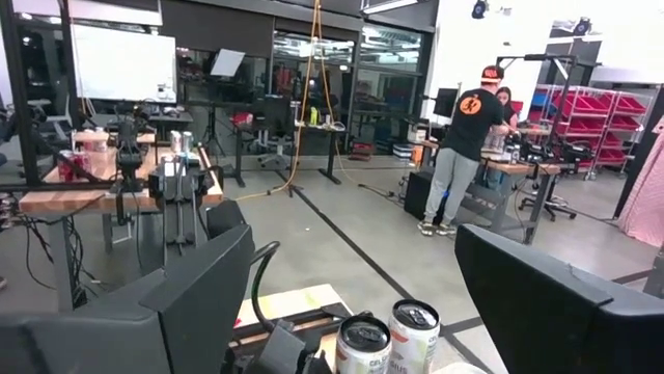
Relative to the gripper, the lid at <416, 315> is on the right.
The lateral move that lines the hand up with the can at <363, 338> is 0.023m right.
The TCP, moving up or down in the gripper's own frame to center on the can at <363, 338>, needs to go 0.211m down.
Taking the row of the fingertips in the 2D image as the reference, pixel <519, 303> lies below it.
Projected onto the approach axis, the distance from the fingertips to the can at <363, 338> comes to 0.171m.
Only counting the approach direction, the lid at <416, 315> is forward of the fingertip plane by 0.214m.
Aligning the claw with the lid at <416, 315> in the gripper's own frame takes 0.088m right and 0.220m down.
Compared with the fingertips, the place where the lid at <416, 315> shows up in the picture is lower.
